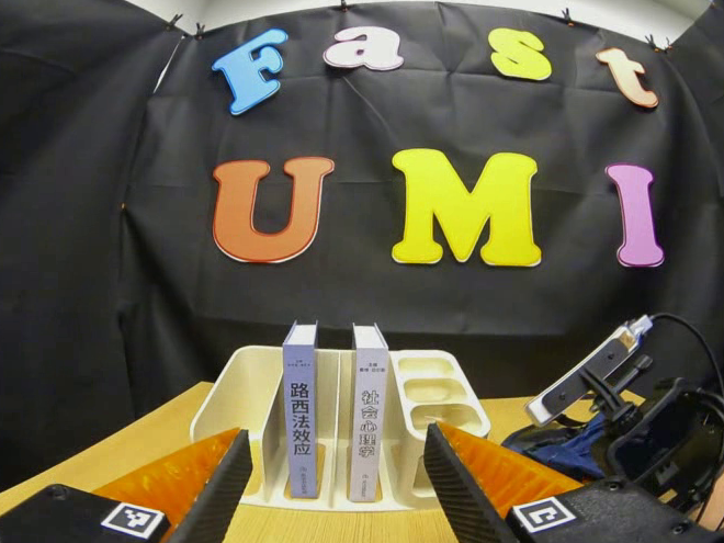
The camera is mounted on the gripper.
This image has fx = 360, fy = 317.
Question: What's the depth to the surface at column 161, row 274 (millimetres)?
Answer: 756

Question: 1000 millimeters — is the cream bookshelf at column 338, row 414 closer than that to the camera?
Answer: yes

Question: what is distance between the surface at column 465, row 274 and the cream bookshelf at column 338, row 414
In millimetres, please.
Answer: 421

Question: What distance separates the surface at column 358, row 312 from the camera (millimetres)?
Answer: 738

Question: Depth-wise, the surface at column 318, row 248 or the surface at column 262, row 379: which comes first?
Answer: surface at column 262, row 379

